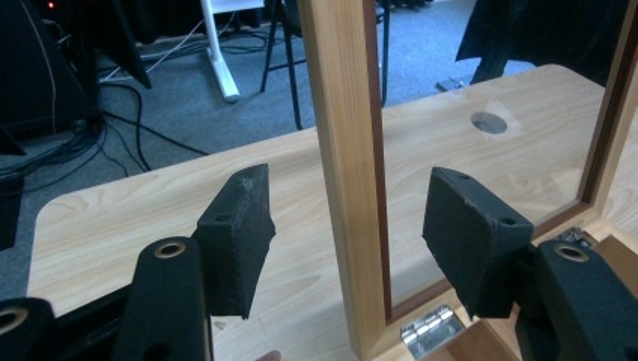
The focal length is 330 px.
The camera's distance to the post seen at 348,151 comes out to 5.0 inches.
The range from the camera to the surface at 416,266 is 7.4 inches.
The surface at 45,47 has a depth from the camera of 40.6 inches.
